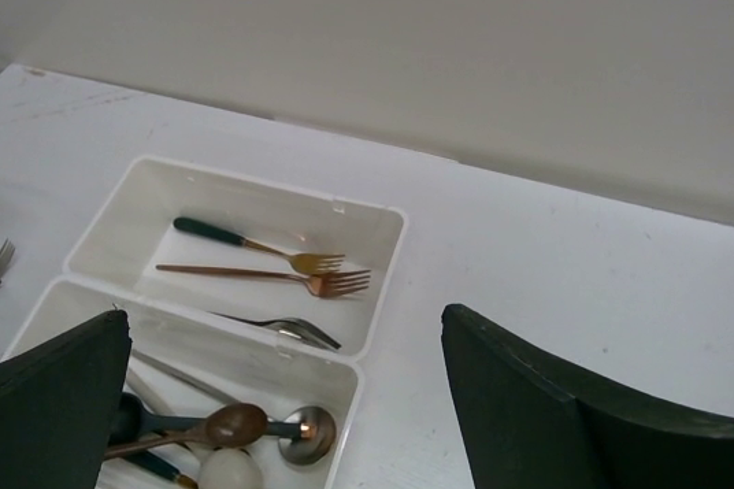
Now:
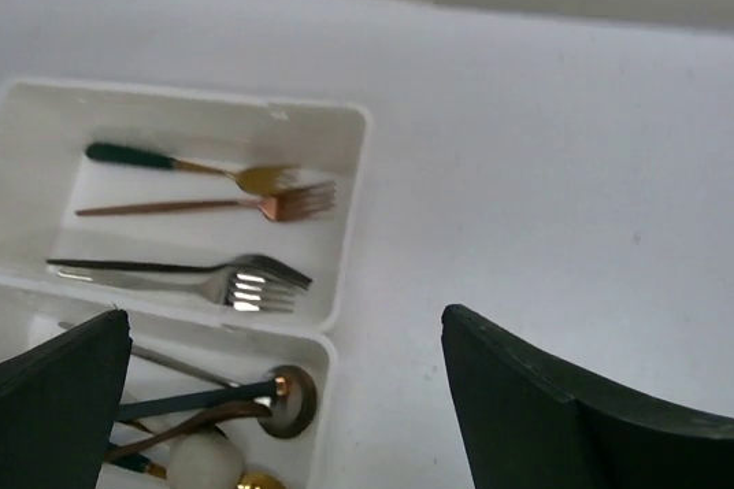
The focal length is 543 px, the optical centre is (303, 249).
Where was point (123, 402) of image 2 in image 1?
[168, 418]
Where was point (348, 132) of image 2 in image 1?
[387, 233]
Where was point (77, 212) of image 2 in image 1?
[157, 266]
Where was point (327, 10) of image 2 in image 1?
[378, 152]
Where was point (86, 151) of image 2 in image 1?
[174, 222]
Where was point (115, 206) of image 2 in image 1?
[189, 266]
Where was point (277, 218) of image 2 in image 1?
[319, 294]
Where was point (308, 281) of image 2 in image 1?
[338, 345]
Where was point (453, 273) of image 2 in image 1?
hidden
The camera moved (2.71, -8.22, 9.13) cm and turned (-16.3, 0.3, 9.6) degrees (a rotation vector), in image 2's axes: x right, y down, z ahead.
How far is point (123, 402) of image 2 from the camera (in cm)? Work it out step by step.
Match in image 1: (168, 418)
Lens distortion: small
With the camera's turn undone = (168, 418) rotated by (16.3, -0.3, -9.6) degrees = (188, 278)
Disparity in y = 278 - 402 = -124 px
Pixels from centre = 278 - 249 = 29 px
Depth = (focal length * move down - pixels from centre * move ahead) / disparity = (543 * (-8.22) - 29 * 9.13) / (-124) = (-4463.46 - 264.77) / (-124) = -4728.23 / (-124) = 38.1 cm
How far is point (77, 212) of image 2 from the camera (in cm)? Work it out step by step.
Match in image 1: (157, 266)
Lens distortion: small
With the camera's turn undone = (157, 266) rotated by (16.3, -0.3, -9.6) degrees = (142, 135)
Disparity in y = 135 - 212 = -77 px
Pixels from centre = 135 - 249 = -114 px
Depth = (focal length * move down - pixels from centre * move ahead) / disparity = (543 * (-8.22) - (-114) * 9.13) / (-77) = (-4463.46 - (-1040.82)) / (-77) = -3422.64 / (-77) = 44.4 cm
